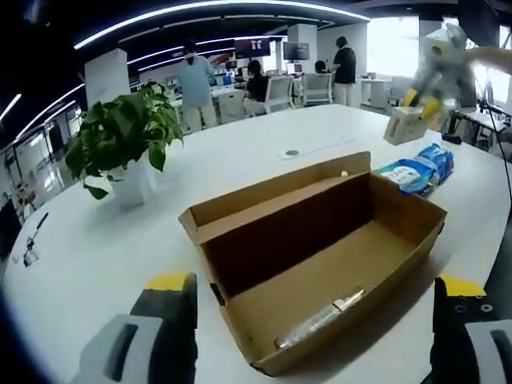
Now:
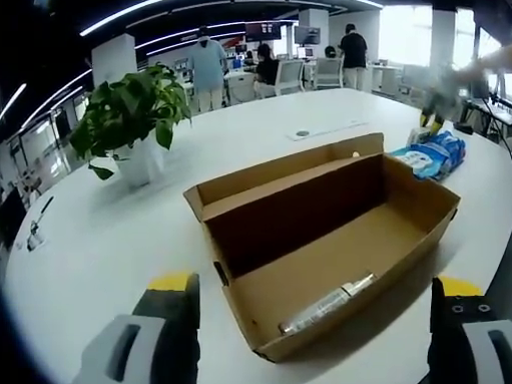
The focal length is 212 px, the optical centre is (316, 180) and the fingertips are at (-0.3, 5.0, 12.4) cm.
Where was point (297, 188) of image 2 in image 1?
[288, 210]
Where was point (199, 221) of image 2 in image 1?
[194, 244]
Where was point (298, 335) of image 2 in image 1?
[293, 349]
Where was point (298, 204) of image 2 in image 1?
[288, 225]
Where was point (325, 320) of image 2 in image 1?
[318, 335]
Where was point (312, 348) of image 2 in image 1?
[307, 361]
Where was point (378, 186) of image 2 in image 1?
[366, 204]
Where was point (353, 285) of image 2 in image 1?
[344, 302]
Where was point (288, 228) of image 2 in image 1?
[279, 248]
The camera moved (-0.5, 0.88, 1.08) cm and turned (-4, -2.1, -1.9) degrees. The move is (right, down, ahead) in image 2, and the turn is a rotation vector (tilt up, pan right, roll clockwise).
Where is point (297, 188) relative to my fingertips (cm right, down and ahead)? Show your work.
Match in image 1: (288, 210)
Lens distortion: small
With the camera's turn undone = (288, 210) rotated by (4, 2.1, 1.9) degrees = (295, 194)
Shift in y = 194 - 188 = 6 px, too small to triangulate
Depth by eye ≈ 26.6 cm
Right of the camera ≈ -2.5 cm
Down from the camera ≈ 1.1 cm
From the fingertips = (right, down, depth) - fingertips = (-2.5, 1.1, 26.6) - (-0.3, 5.0, 12.4) = (-2.2, -3.9, 14.2) cm
Between the fingers? no
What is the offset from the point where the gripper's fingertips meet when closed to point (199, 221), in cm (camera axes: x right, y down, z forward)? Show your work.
Match in image 1: (194, 244)
Lens distortion: too large to triangulate
Depth by eye ≈ 21.4 cm
Right of the camera ≈ -13.5 cm
Down from the camera ≈ 4.7 cm
From the fingertips = (right, down, depth) - fingertips = (-13.5, 4.7, 21.4) - (-0.3, 5.0, 12.4) = (-13.2, -0.3, 9.0) cm
Between the fingers? no
